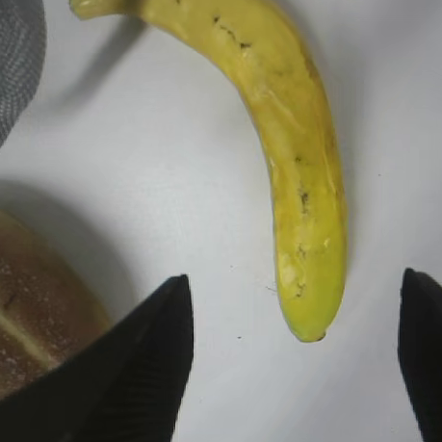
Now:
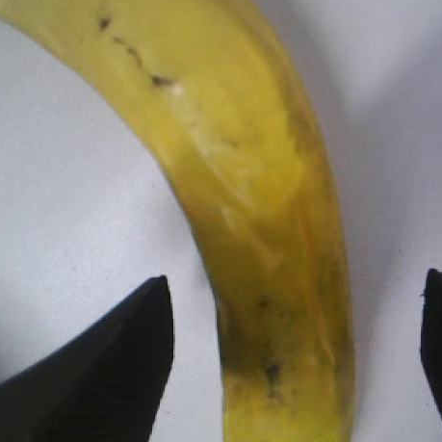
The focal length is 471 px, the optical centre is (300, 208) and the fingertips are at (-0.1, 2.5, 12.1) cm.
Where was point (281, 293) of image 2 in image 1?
[307, 152]
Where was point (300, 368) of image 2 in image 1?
[318, 194]
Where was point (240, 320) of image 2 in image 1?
[285, 170]
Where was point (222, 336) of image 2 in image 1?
[274, 183]
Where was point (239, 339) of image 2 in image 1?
[285, 182]
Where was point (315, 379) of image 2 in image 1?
[326, 201]
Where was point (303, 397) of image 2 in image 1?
[321, 211]
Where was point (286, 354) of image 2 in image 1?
[311, 187]
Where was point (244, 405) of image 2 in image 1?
[288, 223]
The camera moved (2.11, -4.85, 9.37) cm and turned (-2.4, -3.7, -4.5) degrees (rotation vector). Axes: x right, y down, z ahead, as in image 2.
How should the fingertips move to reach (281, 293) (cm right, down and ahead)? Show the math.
In image 1: (307, 152)
Lens distortion: small
Corrected for the turn = (307, 152) rotated by (2.4, 3.7, 4.5) degrees = (343, 134)
Disparity in y = 134 - 293 = -159 px
Pixels from centre = 134 - 208 = -74 px
Depth = (focal length * move down - pixels from centre * move ahead) / disparity = (471 * (-4.85) - (-74) * 9.37) / (-159) = (-2284.35 - (-693.38)) / (-159) = -1590.97 / (-159) = 10.0 cm
Right of the camera = (x - centre x) * depth / focal length = (281 - 300) * 10.0 / 471 = -0.4 cm
Down from the camera = (y - centre y) * depth / focal length = (293 - 208) * 10.0 / 471 = 1.8 cm
Offset = (right, down, depth) - fingertips = (-0.4, 1.8, 10.0) - (-0.1, 2.5, 12.1) = (-0.3, -0.7, -2.1) cm
Between the fingers? maybe
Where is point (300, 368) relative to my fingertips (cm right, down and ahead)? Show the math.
In image 1: (318, 194)
Lens distortion: small
Corrected for the turn = (318, 194) rotated by (2.4, 3.7, 4.5) degrees = (350, 177)
Disparity in y = 177 - 368 = -191 px
Pixels from centre = 177 - 208 = -31 px
Depth = (focal length * move down - pixels from centre * move ahead) / disparity = (471 * (-4.85) - (-31) * 9.37) / (-191) = (-2284.35 - (-290.47)) / (-191) = -1993.88 / (-191) = 10.4 cm
Right of the camera = (x - centre x) * depth / focal length = (300 - 300) * 10.4 / 471 = 0.0 cm
Down from the camera = (y - centre y) * depth / focal length = (368 - 208) * 10.4 / 471 = 3.5 cm
Offset = (right, down, depth) - fingertips = (0.0, 3.5, 10.4) - (-0.1, 2.5, 12.1) = (0.1, 1.0, -1.7) cm
Between the fingers? yes
